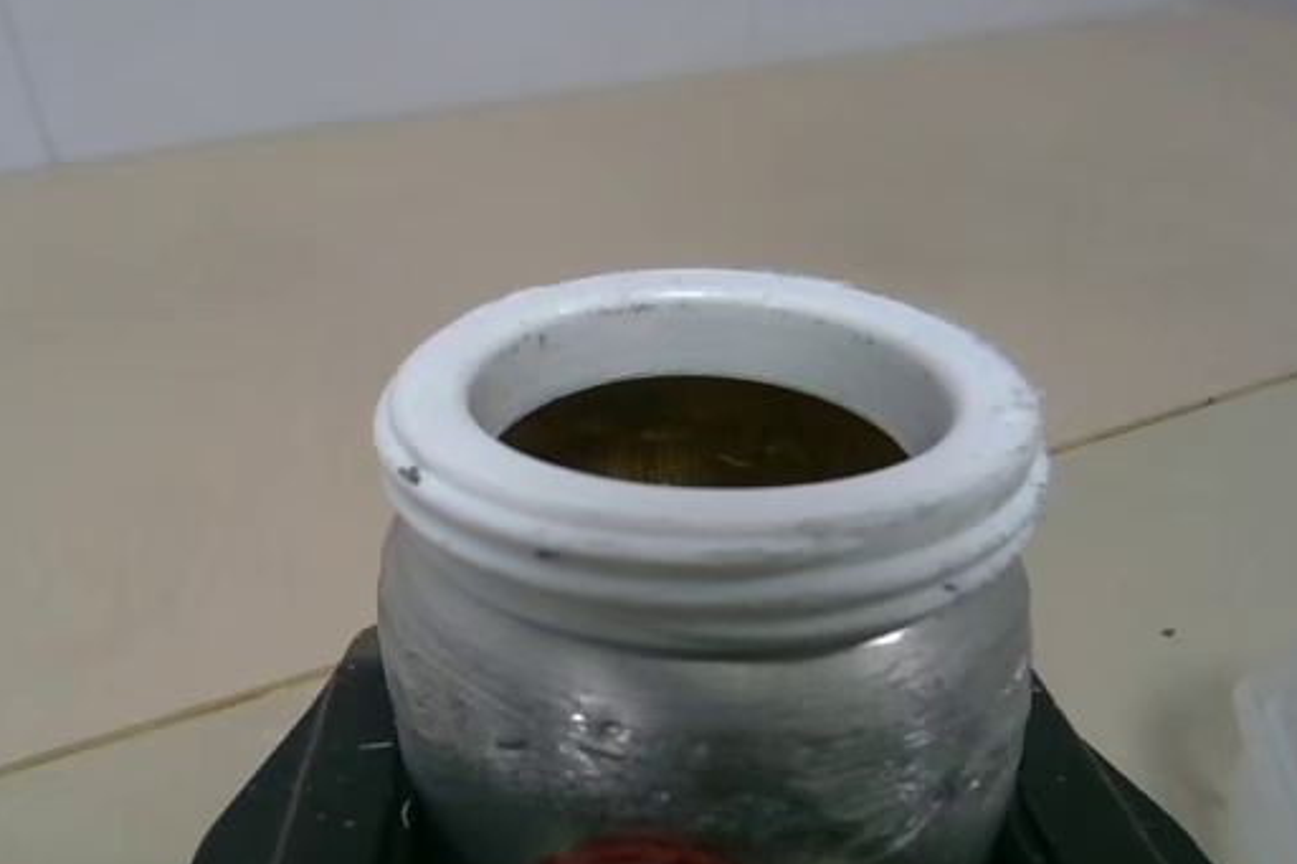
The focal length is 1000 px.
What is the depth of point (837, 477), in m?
0.071
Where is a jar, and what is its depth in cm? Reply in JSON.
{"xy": [702, 591], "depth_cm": 5.2}
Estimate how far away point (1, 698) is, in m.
0.212
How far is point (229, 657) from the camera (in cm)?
21.7
